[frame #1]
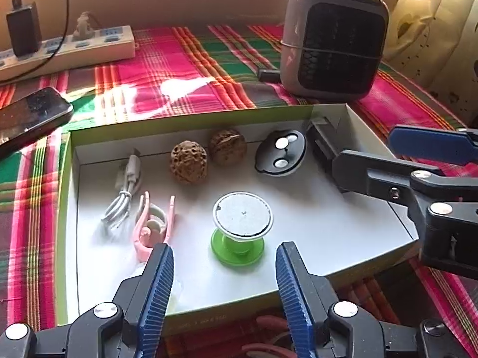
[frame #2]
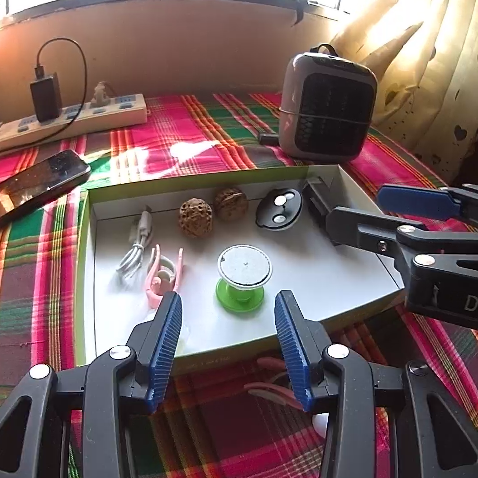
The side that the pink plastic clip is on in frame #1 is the left.
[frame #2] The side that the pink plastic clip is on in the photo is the left.
